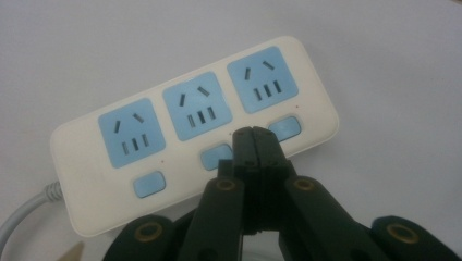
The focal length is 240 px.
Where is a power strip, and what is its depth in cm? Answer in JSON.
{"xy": [136, 152], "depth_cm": 13.7}
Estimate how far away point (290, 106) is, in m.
0.14
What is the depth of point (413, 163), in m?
0.16
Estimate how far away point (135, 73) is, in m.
0.17
